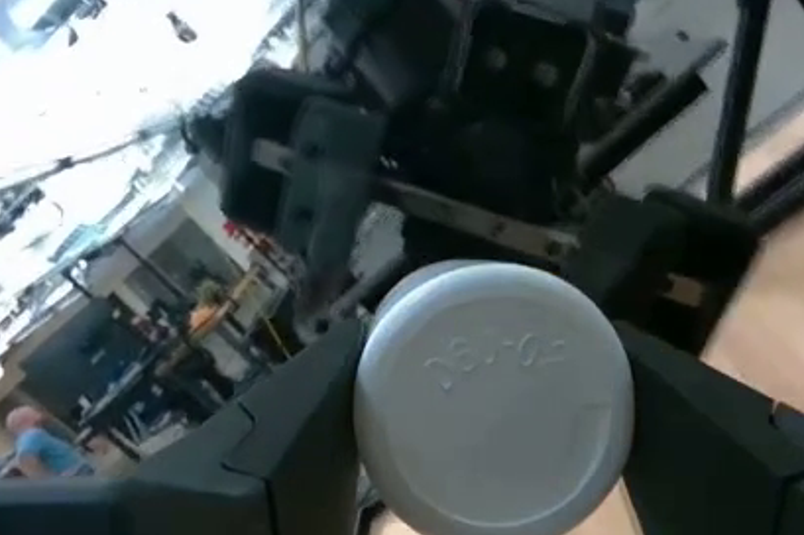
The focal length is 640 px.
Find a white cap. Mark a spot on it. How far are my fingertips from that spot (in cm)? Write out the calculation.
Where the fingertips would meet: at (487, 350), depth: about 11.0 cm
White cap: at (494, 376), depth: about 8.5 cm
Forward = object depth - fingertip depth = 8.5 - 11.0 = -2.5 cm
Right of the fingertips: about -0.1 cm
Down from the fingertips: about -0.1 cm
Total distance = sqrt(forward^2 + right^2 + down^2) = sqrt((-2.5)^2 + (-0.1)^2 + (-0.1)^2) = 2.5 cm
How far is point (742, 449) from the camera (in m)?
0.065
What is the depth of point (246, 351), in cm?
402.0
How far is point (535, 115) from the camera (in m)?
0.229
